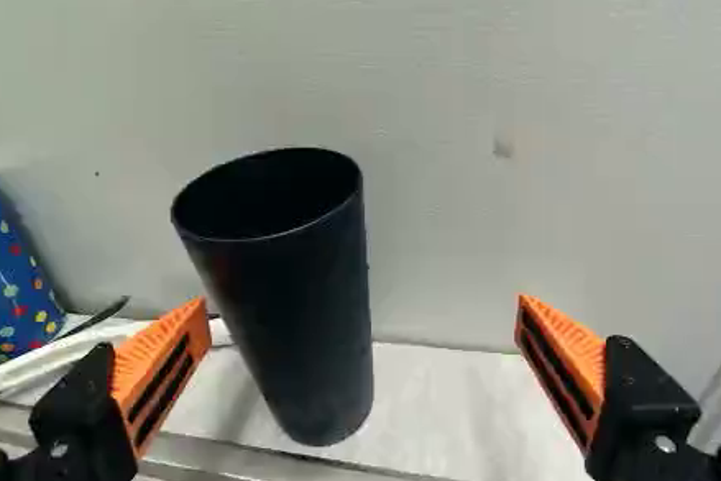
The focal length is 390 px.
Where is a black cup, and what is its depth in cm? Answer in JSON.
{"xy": [301, 320], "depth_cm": 17.3}
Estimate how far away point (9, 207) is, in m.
0.326
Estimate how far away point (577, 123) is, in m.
0.192
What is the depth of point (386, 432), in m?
0.244
